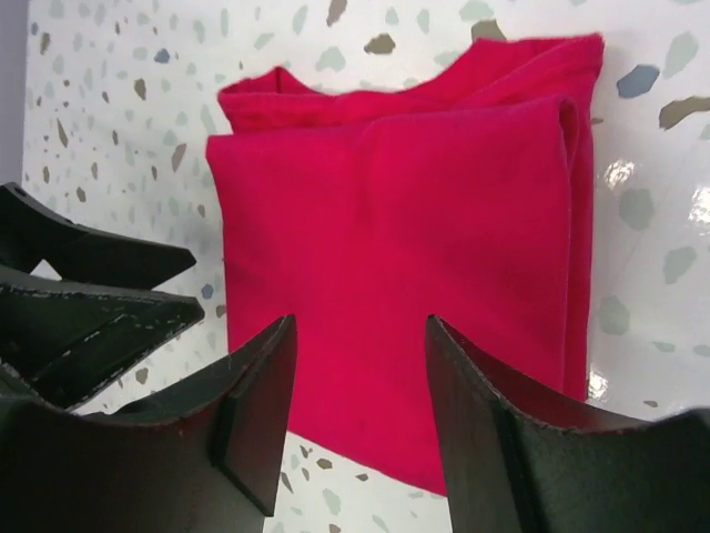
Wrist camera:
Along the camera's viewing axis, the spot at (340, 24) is 256 millimeters out.
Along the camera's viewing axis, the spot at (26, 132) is 487 millimeters out.
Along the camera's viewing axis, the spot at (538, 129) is 168 millimeters out.
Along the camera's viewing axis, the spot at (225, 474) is 73 millimeters out.
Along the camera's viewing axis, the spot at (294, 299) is 270 millimeters out.
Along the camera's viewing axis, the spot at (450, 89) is 221 millimeters out.
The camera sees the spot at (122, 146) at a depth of 391 millimeters.
